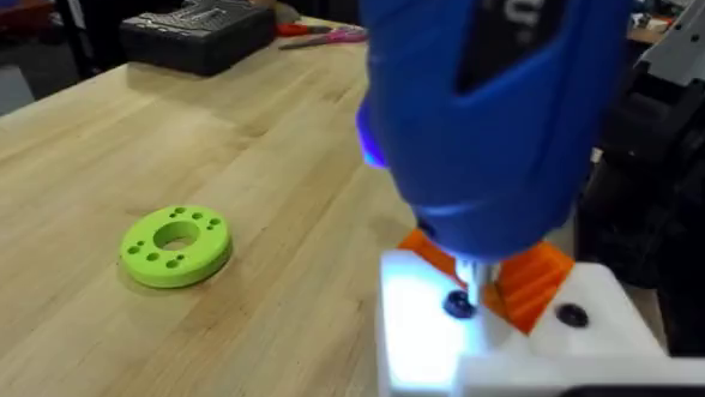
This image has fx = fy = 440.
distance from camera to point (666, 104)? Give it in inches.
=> Roughly 13.6 in
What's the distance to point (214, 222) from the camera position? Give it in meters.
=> Roughly 0.403 m
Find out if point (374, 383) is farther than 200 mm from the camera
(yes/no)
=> Yes
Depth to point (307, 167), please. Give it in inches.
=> Roughly 20.2 in
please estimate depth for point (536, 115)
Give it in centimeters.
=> Roughly 6.4 cm
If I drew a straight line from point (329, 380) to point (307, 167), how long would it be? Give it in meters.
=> Roughly 0.268 m
